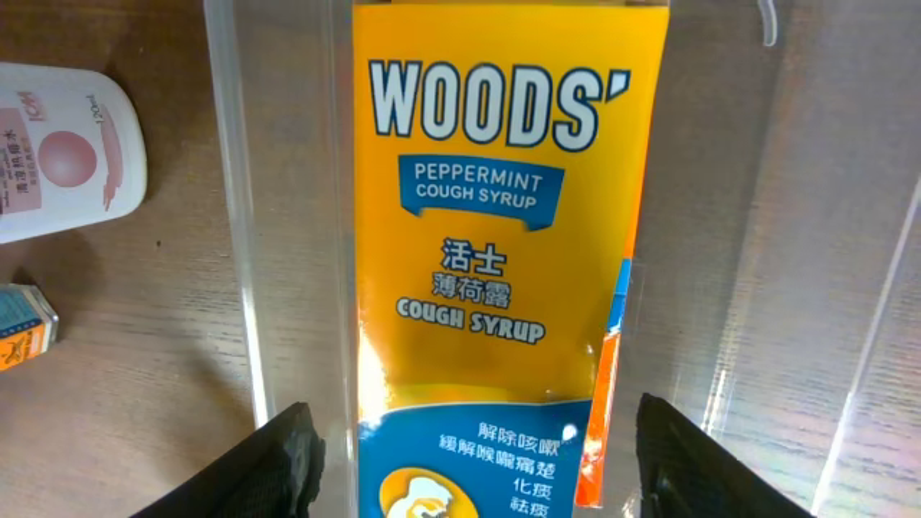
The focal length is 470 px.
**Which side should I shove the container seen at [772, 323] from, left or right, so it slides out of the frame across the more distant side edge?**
Right.

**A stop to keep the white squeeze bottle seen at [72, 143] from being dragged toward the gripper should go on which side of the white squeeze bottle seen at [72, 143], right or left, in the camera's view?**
Right.

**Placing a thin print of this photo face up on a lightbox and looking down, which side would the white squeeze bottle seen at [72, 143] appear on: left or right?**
Left.

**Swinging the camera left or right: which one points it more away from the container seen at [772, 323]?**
Left.

